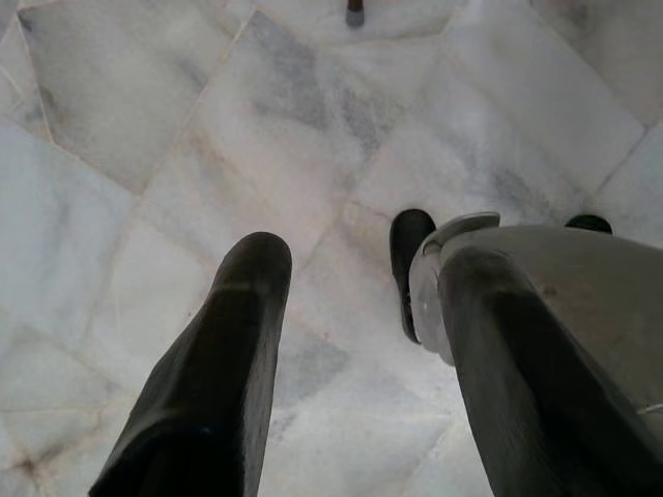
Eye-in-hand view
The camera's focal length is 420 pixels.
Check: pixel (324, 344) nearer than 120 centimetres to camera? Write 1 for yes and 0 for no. 1
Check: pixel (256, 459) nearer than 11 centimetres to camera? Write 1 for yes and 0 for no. 1
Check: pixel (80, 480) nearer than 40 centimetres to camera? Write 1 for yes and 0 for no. 0
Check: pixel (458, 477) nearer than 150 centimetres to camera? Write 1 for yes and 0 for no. 1
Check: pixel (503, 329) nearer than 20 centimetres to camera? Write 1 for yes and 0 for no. 1
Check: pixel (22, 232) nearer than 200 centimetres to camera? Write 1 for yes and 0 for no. 1
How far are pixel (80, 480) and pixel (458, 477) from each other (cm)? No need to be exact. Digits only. 62
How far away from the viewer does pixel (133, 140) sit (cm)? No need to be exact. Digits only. 65
